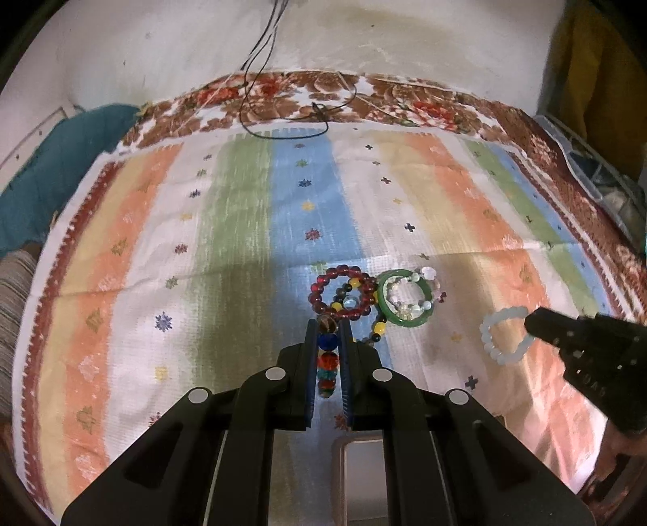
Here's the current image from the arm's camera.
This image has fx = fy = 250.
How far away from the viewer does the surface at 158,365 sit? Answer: It's 8.2 inches away.
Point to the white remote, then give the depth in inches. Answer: I can't spot any white remote.
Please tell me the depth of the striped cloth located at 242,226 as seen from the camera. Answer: About 13.2 inches from the camera.
